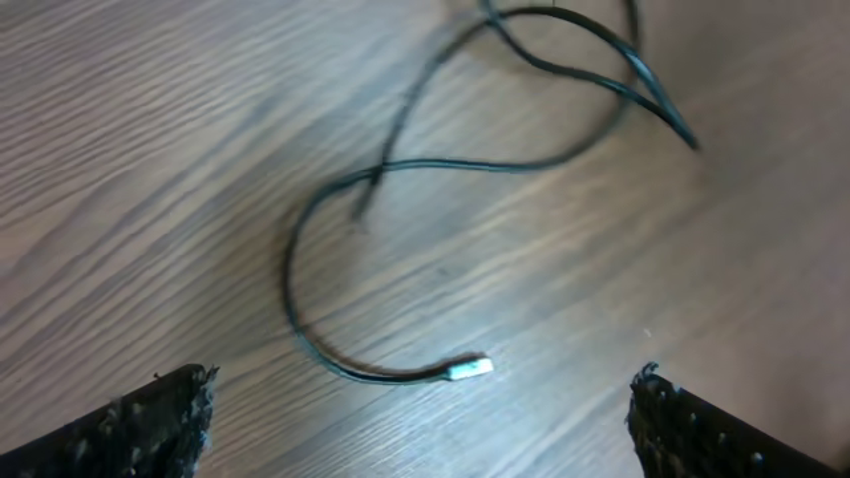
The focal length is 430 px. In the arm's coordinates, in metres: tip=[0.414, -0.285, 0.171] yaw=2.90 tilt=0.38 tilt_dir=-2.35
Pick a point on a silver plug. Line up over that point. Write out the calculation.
Silver plug: at (472, 368)
Where the gripper would land: (368, 256)
Offset right in the image ≈ 0.068 m
Offset up in the image ≈ -0.079 m
Image right, in the arm's axes = (cos(yaw), sin(yaw)) = (cos(2.90), sin(2.90)) = (-0.971, 0.239)
Image up, in the arm's axes = (-sin(yaw), cos(yaw)) = (-0.239, -0.971)
Move = offset right * image right + offset up * image up = 0.068 * (-0.971, 0.239) + (-0.079) * (-0.239, -0.971) = (-0.047, 0.093) m
Target = tip + move = (0.414, -0.285) + (-0.047, 0.093) = (0.367, -0.192) m
Distance to move = sqrt((-0.047)^2 + 0.093^2) = 0.104 m
Lined up before moving (within 0.02 m)? 0.104 >= 0.02, so no
